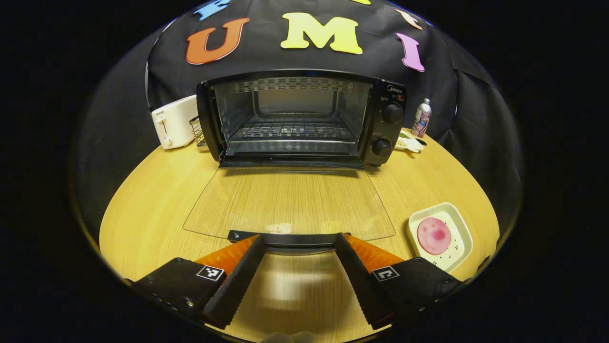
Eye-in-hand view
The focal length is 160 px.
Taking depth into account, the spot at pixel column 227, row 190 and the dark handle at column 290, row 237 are 14 cm apart.
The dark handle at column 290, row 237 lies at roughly 15 cm from the camera.
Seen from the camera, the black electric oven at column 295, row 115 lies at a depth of 38 cm.
